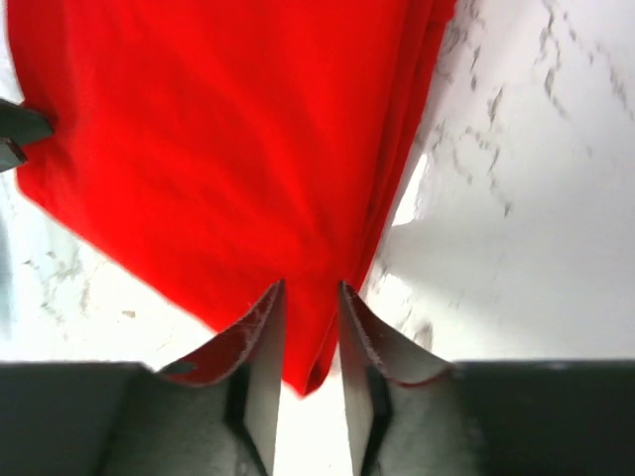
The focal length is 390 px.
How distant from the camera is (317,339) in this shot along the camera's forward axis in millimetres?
172

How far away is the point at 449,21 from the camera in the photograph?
0.125 metres

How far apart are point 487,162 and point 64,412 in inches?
5.18

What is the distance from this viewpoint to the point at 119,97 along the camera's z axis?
19.3 centimetres

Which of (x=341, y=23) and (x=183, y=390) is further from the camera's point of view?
(x=341, y=23)

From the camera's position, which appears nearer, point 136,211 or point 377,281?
point 377,281

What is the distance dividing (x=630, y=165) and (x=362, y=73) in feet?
0.276

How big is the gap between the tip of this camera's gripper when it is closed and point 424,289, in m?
0.045

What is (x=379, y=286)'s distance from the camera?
16.5cm

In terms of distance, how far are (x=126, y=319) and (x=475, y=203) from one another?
279 millimetres

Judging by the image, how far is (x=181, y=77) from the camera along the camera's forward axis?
0.174 meters

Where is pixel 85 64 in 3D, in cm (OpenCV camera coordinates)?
(-11.9, -9.0, 19.9)

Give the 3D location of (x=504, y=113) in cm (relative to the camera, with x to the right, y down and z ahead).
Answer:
(6.0, -4.0, 12.3)

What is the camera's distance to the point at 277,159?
15.8 centimetres

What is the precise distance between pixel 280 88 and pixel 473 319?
0.115 meters

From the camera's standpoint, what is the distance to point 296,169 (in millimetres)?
155

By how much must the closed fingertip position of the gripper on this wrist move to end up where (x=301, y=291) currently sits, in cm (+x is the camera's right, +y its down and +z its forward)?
(-0.4, 0.2, 2.1)

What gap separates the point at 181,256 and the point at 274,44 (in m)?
0.115

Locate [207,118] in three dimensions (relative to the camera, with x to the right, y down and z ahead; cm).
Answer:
(-4.8, -5.4, 17.2)

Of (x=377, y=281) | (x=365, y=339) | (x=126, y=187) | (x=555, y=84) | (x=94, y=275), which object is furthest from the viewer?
(x=94, y=275)

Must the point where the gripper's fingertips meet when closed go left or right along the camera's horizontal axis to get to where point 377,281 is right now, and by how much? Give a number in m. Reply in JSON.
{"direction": "right", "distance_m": 0.028}

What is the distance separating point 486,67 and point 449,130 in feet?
0.072

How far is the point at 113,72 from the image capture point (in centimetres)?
19.1

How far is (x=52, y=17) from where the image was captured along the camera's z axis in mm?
205

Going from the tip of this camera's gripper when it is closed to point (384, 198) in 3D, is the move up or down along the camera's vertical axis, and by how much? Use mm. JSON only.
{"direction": "up", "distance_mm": 36}

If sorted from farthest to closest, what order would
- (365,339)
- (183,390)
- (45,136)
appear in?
1. (45,136)
2. (365,339)
3. (183,390)

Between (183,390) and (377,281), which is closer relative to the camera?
(183,390)
